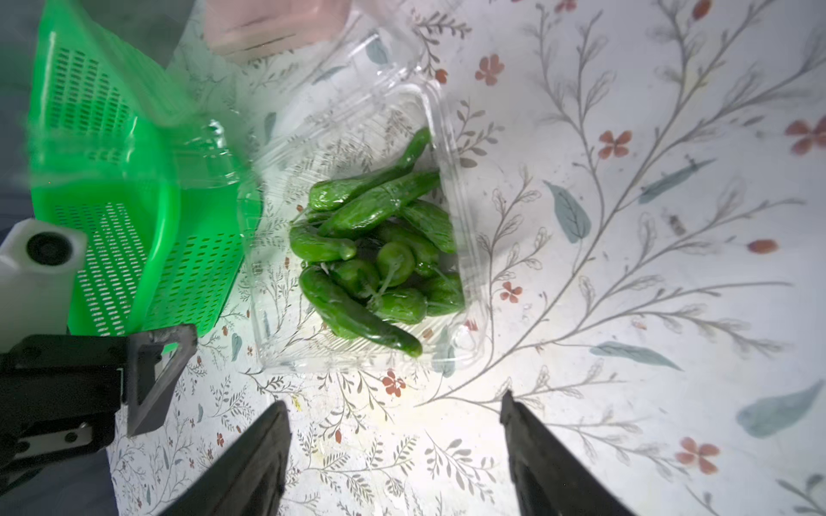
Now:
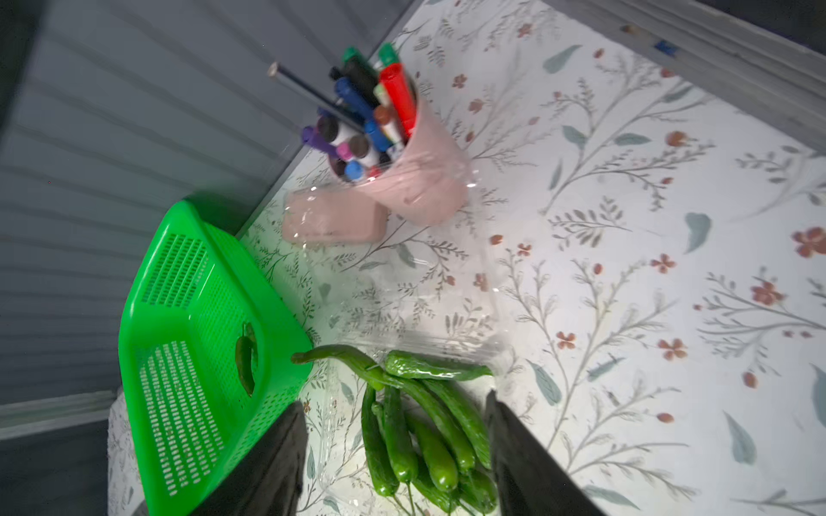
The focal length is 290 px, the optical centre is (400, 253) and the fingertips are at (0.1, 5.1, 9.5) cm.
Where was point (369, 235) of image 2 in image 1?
[318, 11]
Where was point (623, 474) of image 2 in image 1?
[666, 327]
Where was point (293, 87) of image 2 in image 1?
out of view
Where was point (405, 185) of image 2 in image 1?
out of view
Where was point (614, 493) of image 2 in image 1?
[645, 351]
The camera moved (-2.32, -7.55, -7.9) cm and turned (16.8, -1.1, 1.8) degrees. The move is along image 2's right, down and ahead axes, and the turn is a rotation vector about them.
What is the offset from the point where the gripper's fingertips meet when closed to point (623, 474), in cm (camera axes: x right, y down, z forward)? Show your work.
In image 1: (666, 327)
Lens distortion: small
Corrected for the turn = (666, 327) rotated by (-16.8, 1.1, -1.8) degrees = (716, 420)
Parallax in x = 716 - 623 = 93 px
Pixels from centre = 716 - 400 = 316 px
Depth = (focal length * move right - pixels from centre * move ahead) / parallax = (290 * (-2.32) - 316 * (-7.9)) / 93 = (-672.8 - (-2496.4)) / 93 = 1823.6 / 93 = 19.6 cm
Right of the camera ~ 15.2 cm
Down from the camera ~ 14.0 cm
Offset = (right, down, depth) - fingertips = (15.2, 14.0, 19.6) - (0.1, 5.1, 9.5) = (15.1, 8.9, 10.1) cm
Between the fingers? no
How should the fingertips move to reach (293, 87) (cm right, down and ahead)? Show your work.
In image 1: out of view, so can't triangulate
Estimated depth ~ 18.6 cm
Right of the camera ~ -6.8 cm
Down from the camera ~ -9.9 cm
Offset = (right, down, depth) - fingertips = (-6.8, -9.9, 18.6) - (0.1, 5.1, 9.5) = (-6.9, -15.0, 9.1) cm
Between the fingers? no
